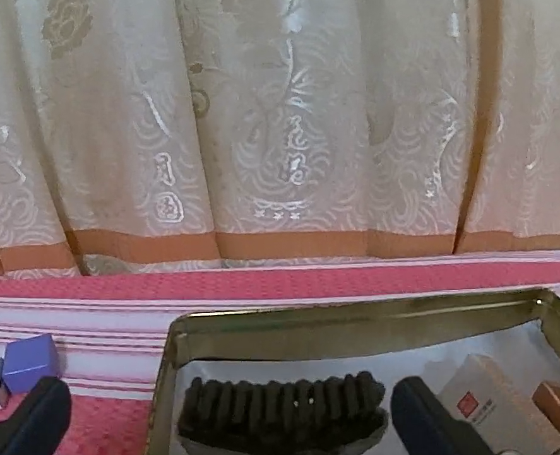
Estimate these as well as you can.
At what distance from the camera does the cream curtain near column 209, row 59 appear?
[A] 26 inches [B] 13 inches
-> [B] 13 inches
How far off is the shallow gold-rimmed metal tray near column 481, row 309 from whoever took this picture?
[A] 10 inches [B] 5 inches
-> [A] 10 inches
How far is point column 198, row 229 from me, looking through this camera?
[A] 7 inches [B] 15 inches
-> [B] 15 inches
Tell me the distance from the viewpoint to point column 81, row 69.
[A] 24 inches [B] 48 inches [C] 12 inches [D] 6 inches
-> [C] 12 inches
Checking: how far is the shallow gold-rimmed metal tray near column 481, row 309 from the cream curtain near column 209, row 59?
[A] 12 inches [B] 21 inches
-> [A] 12 inches
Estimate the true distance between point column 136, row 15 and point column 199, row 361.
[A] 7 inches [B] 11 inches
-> [B] 11 inches
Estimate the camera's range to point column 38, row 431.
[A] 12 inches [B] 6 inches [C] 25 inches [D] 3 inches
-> [D] 3 inches
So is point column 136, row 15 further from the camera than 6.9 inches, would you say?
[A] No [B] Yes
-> [B] Yes
